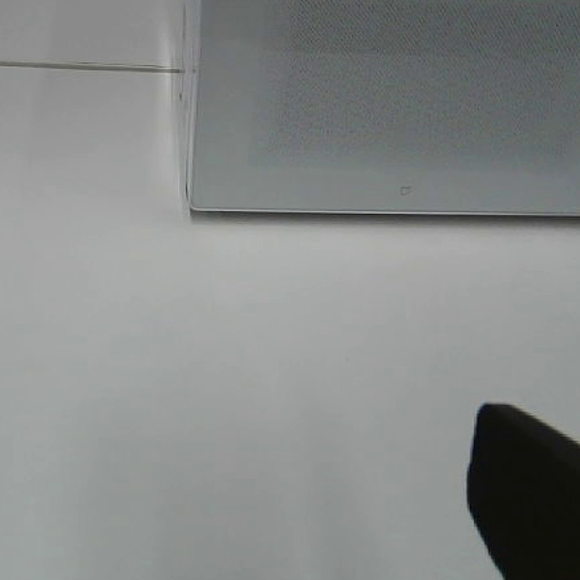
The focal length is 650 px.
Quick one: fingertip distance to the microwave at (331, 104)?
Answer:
0.376 m
